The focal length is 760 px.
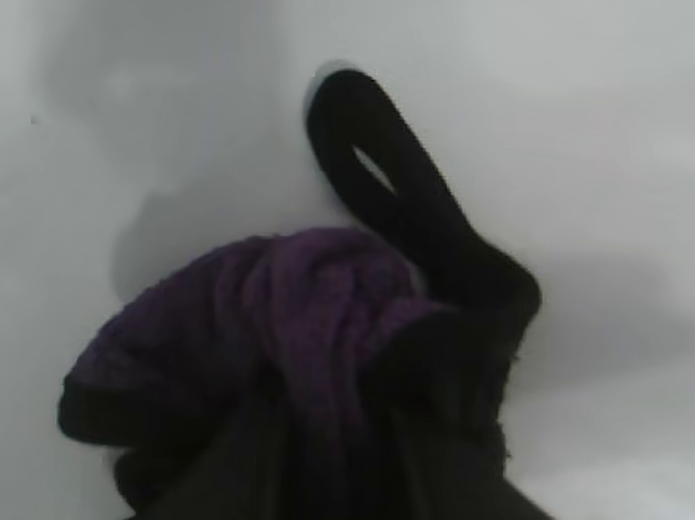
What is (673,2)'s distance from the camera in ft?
0.464

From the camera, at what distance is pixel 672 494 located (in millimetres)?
138

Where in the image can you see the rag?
(272, 318)

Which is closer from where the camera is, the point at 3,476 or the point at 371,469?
the point at 371,469

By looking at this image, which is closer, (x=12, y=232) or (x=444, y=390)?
(x=444, y=390)

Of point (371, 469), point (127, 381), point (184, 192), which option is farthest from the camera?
point (184, 192)

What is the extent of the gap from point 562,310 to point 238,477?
75 mm

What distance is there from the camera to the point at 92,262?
0.151m

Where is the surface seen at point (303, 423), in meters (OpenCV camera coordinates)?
(-0.006, 0.021, 0.099)

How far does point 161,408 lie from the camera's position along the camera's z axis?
0.122m

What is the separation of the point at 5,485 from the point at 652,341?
0.127 metres

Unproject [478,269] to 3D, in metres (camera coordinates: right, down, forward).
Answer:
(0.023, 0.002, 0.135)

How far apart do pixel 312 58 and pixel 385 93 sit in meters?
0.016

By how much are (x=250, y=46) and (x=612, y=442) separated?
0.100 meters

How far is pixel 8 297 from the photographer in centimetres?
15.3

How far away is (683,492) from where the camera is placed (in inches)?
5.43

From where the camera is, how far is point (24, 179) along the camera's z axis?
15.3 cm

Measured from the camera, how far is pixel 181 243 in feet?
0.486
